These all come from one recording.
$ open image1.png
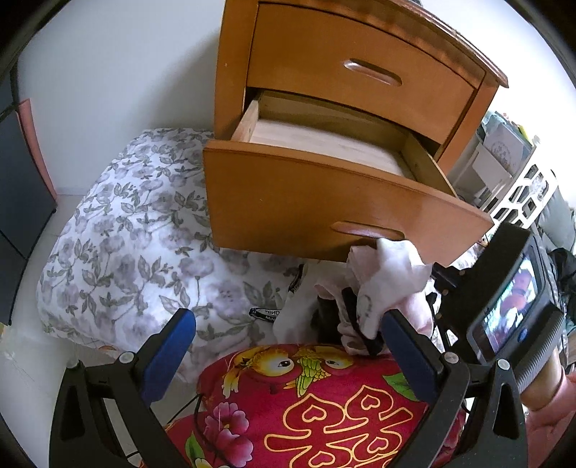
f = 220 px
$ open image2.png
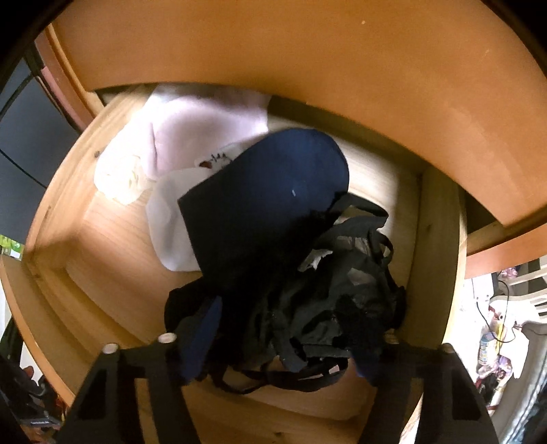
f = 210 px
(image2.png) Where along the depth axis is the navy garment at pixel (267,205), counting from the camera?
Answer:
Estimated at 13.9 cm.
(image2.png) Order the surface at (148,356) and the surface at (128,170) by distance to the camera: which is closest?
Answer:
The surface at (148,356) sits closer.
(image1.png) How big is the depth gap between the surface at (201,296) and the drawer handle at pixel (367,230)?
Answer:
My estimate is 11.5 cm.
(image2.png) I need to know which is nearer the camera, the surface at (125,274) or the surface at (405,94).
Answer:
The surface at (405,94) sits closer.
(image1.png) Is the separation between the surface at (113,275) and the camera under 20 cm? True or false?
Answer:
False
